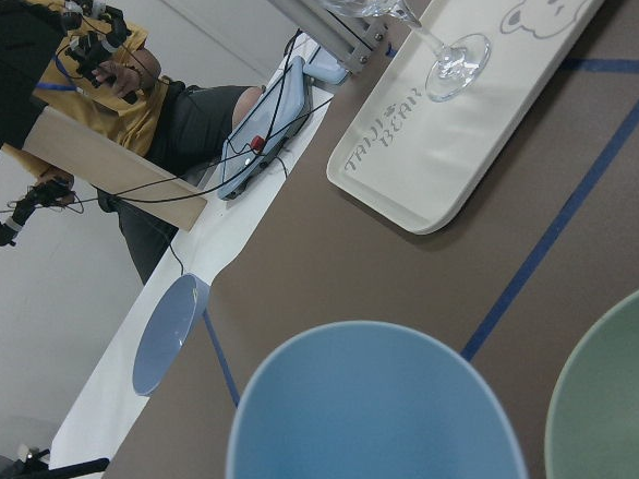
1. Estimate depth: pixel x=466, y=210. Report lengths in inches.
14.8 in
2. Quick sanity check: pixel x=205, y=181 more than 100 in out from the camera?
nope
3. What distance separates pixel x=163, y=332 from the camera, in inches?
33.9 in
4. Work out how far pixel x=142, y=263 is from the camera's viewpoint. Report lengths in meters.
1.439 m
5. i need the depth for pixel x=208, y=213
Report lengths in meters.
1.192 m
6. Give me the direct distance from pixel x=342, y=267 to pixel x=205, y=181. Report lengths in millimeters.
966 mm
